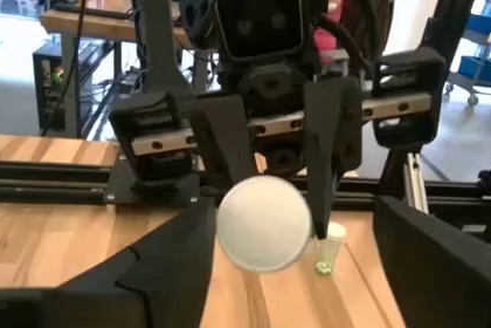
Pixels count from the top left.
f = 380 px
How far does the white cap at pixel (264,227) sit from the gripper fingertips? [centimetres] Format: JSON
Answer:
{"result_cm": 1.4}
